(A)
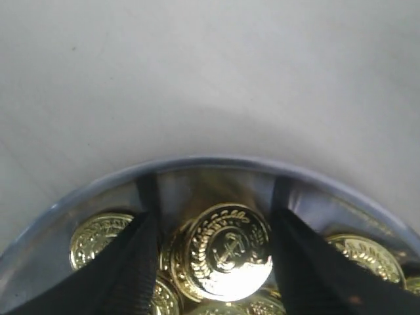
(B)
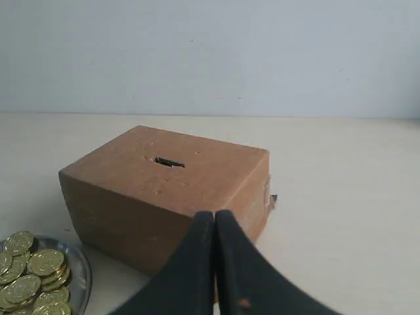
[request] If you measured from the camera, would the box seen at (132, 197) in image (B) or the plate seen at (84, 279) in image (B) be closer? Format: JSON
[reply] {"result": "box"}
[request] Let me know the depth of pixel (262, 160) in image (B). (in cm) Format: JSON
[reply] {"result_cm": 34.2}
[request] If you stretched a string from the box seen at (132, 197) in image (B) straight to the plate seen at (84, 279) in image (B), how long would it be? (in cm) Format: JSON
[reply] {"result_cm": 12.9}
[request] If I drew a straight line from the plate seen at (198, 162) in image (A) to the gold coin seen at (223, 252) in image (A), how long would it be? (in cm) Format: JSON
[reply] {"result_cm": 3.3}
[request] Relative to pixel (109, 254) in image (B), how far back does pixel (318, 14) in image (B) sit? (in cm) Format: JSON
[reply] {"result_cm": 20.5}
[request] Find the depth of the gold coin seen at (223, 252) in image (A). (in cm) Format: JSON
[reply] {"result_cm": 11.4}
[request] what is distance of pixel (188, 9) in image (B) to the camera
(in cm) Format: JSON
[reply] {"result_cm": 62.2}
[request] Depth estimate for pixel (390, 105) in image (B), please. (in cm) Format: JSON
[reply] {"result_cm": 63.1}
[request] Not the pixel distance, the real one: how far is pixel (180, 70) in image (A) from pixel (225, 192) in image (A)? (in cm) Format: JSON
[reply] {"result_cm": 5.0}
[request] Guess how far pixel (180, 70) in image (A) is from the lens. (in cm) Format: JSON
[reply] {"result_cm": 12.6}
